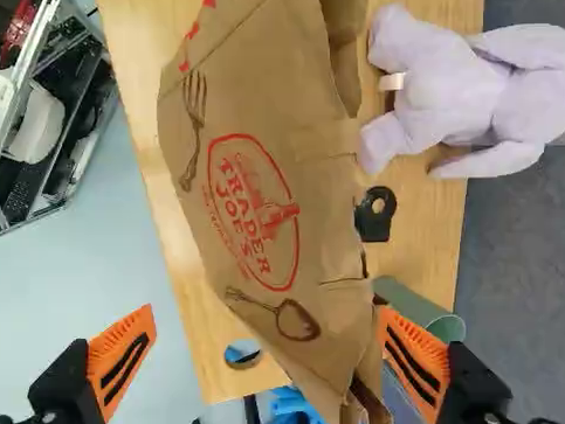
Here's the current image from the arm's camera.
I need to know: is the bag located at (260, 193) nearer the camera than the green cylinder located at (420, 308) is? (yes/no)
yes
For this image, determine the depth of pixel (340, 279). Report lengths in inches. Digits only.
8.6
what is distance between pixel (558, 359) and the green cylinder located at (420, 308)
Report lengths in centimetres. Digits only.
32.1
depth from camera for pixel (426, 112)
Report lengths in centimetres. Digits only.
41.9
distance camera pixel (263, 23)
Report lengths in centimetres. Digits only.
18.2
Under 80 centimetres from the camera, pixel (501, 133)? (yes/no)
yes
